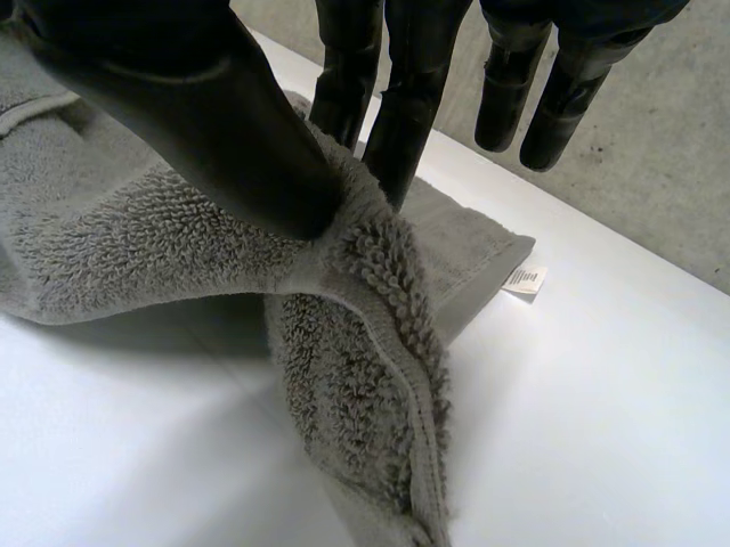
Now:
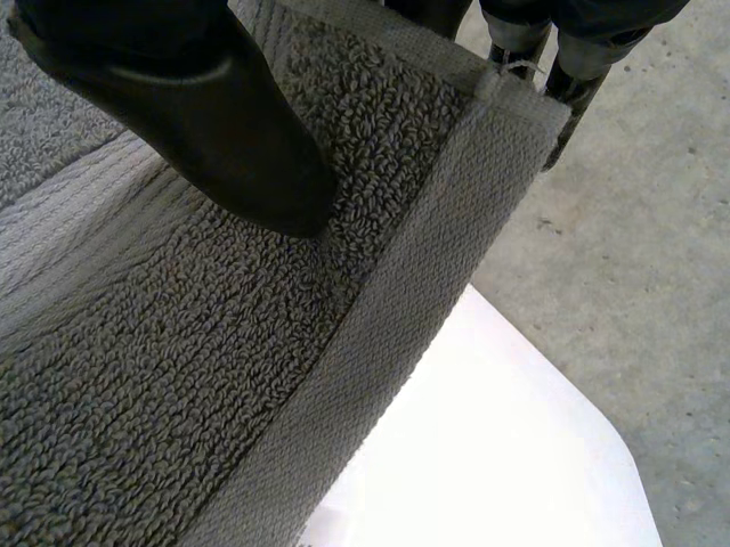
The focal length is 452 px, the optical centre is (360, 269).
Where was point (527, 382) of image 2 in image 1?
out of view
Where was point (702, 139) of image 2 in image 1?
out of view
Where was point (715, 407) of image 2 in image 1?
out of view
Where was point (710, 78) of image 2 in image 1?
out of view
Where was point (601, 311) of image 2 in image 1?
out of view
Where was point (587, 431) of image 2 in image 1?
out of view
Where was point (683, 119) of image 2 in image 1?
out of view
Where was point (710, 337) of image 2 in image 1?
out of view
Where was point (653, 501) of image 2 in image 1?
out of view
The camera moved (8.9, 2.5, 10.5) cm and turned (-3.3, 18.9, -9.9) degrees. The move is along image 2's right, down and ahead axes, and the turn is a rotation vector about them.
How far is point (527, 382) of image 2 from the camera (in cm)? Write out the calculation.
In image 1: out of view, so can't triangulate
Depth: about 44.2 cm
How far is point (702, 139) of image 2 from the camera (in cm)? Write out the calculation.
In image 1: out of view, so can't triangulate
Depth: about 42.1 cm
